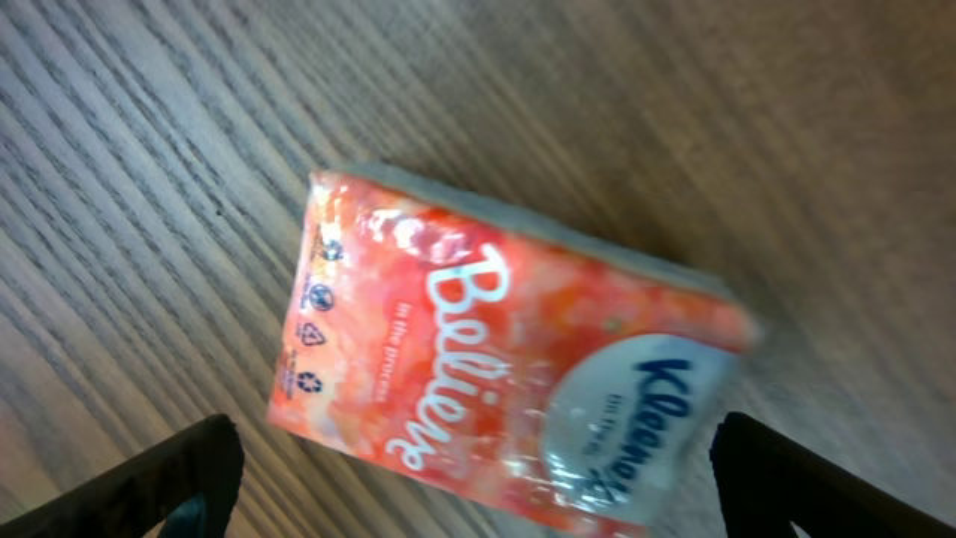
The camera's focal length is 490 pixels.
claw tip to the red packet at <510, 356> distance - 2.9 centimeters
